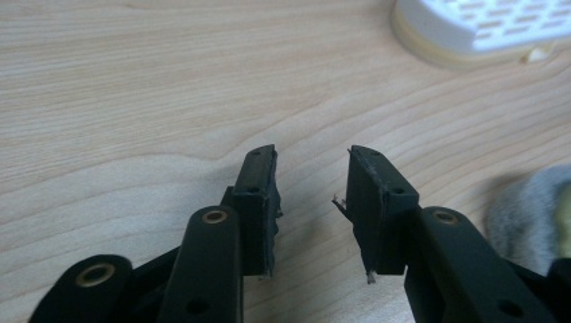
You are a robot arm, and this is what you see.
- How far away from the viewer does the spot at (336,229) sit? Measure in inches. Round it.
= 5
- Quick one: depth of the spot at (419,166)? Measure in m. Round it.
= 0.14
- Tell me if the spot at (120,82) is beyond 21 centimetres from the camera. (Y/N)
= N.
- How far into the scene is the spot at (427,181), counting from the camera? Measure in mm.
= 136
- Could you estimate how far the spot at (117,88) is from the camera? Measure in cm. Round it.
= 14
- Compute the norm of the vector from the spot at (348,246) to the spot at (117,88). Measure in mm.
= 127
